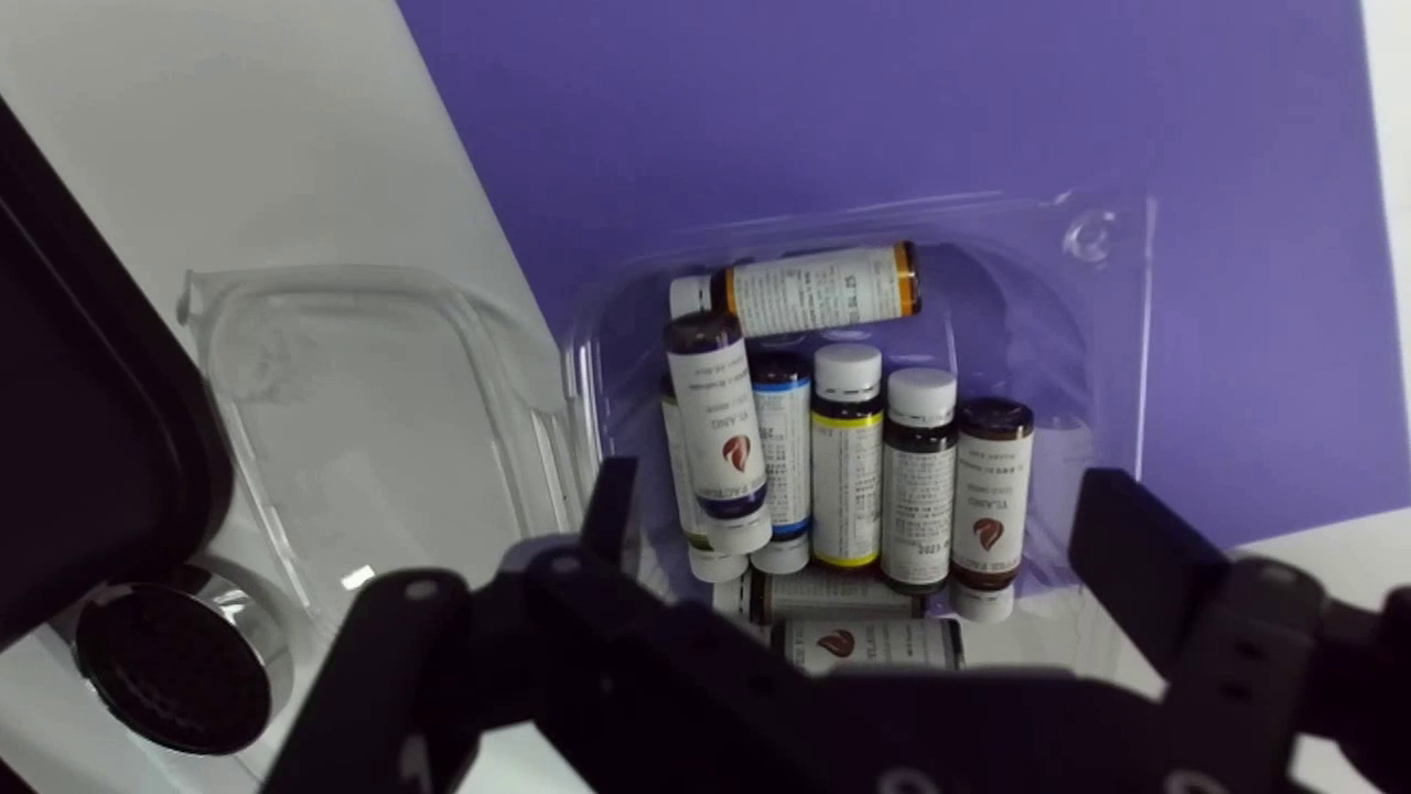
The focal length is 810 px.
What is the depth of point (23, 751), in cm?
42.6
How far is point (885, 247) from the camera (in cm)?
24.5
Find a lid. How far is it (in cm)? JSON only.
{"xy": [399, 442], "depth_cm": 32.0}
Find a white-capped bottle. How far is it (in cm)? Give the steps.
Location: (850, 404)
Endpoints: (848, 344), (848, 569)
Size in pixels = 569 − 344 = 225 px
Actual size ≈ 7.9 cm
Distance = focal length × actual size ÷ size in pixels = 810 × 7.9 ÷ 225 = 28.4 cm
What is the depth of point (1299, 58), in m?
0.225
